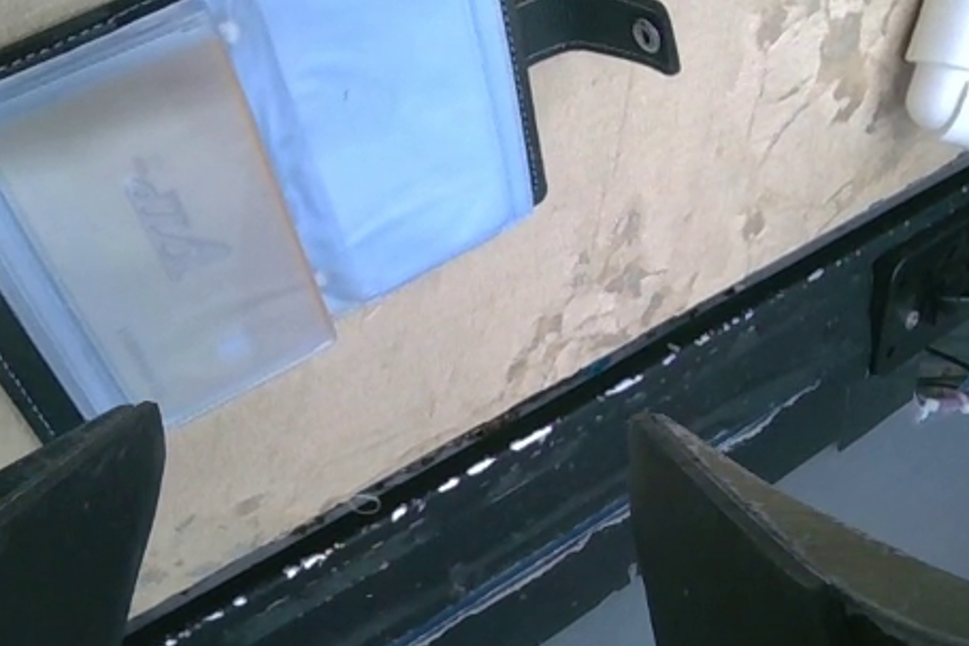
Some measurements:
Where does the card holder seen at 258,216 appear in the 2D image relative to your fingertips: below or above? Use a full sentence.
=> The card holder seen at 258,216 appears above the fingertips in the 2D image.
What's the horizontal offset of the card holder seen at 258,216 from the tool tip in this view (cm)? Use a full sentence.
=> The TCP must translate sideways to align with the card holder seen at 258,216, by 3.6 cm to the left.
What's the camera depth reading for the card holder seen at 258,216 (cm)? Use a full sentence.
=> From where the picture was taken, the card holder seen at 258,216 is about 22.1 cm away.
